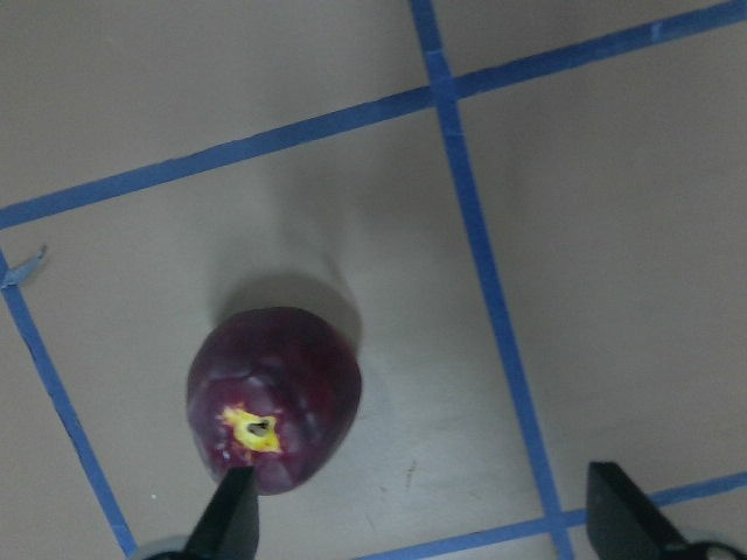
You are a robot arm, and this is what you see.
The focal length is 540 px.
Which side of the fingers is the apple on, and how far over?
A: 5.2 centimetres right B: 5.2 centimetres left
B

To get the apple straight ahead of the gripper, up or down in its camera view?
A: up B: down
A

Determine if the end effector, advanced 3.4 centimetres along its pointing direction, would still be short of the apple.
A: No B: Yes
B

